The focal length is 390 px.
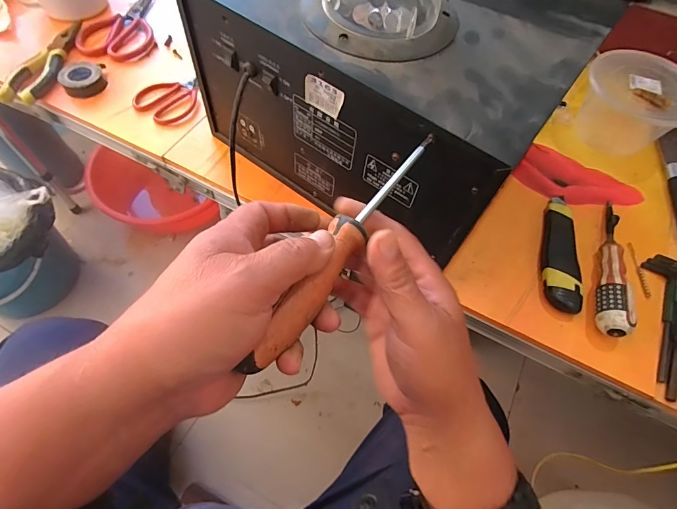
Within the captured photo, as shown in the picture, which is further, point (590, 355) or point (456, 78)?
point (590, 355)

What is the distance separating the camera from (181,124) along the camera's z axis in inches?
20.00

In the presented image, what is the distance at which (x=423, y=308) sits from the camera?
22.0cm

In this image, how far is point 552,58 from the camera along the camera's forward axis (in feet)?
1.064

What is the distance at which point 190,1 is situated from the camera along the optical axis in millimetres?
352

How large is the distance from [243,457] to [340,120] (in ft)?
2.368

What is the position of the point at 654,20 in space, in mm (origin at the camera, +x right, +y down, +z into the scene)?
(454, -336, 554)

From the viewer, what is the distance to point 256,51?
0.345 m

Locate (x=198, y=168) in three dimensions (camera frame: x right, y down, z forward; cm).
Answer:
(-17.4, -10.7, 48.1)

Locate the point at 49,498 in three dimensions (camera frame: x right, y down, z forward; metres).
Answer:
(-0.125, 0.105, 0.167)

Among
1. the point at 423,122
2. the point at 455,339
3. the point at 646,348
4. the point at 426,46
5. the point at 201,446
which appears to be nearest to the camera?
the point at 455,339

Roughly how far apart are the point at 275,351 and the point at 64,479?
105 millimetres

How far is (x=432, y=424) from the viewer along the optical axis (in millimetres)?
236

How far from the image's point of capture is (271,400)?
0.858m

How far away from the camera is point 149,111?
1.703 ft

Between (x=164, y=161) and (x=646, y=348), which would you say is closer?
(x=646, y=348)

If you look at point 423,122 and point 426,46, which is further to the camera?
point 426,46

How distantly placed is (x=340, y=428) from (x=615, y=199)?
25.41 inches

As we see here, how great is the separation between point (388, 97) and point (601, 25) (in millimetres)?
232

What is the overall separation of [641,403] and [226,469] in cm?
71.0

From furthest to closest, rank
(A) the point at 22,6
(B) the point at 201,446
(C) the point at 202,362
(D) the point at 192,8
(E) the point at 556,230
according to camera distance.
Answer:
1. (B) the point at 201,446
2. (A) the point at 22,6
3. (E) the point at 556,230
4. (D) the point at 192,8
5. (C) the point at 202,362

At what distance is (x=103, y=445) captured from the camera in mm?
172

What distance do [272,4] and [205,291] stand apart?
10.86 inches
